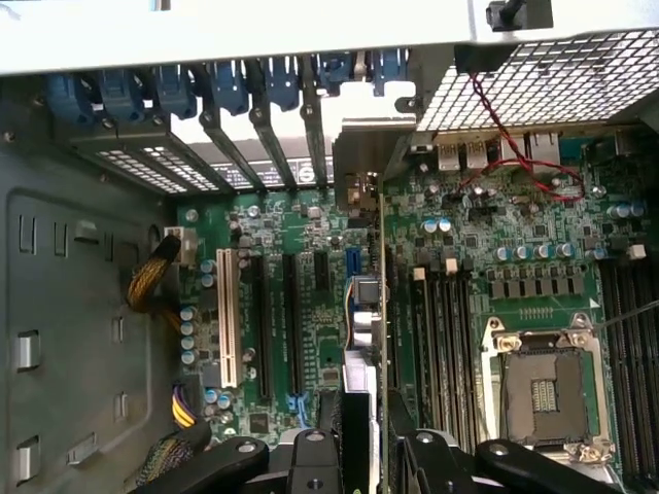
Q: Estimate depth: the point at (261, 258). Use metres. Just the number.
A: 0.260
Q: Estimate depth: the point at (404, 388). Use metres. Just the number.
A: 0.258
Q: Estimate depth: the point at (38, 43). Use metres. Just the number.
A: 0.121
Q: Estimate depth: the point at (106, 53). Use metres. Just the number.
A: 0.121
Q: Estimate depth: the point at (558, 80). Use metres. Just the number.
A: 0.179
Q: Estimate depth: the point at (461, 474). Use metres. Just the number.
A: 0.086
